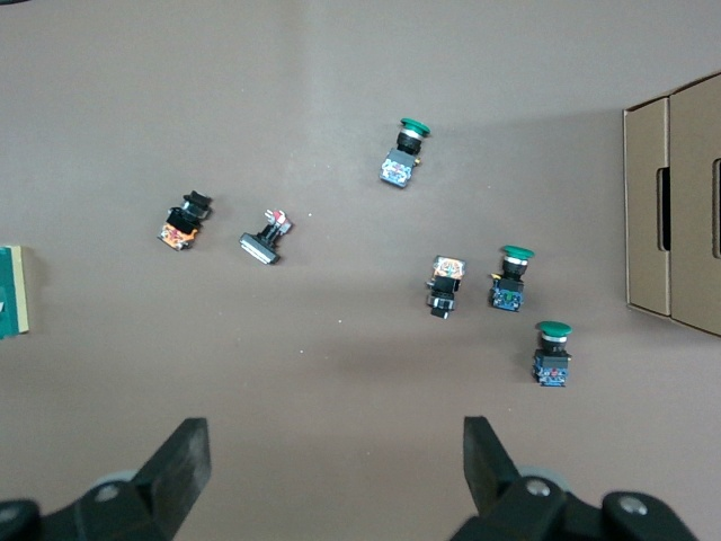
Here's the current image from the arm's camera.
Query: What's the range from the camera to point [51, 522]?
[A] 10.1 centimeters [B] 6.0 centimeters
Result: A
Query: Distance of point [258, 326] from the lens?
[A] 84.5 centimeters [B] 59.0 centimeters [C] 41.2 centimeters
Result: B
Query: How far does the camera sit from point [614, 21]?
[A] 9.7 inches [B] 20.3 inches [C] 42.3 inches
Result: B
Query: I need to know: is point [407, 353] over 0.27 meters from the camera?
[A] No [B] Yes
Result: B
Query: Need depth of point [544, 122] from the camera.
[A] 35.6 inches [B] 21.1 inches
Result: B
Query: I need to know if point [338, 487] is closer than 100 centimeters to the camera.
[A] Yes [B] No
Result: A
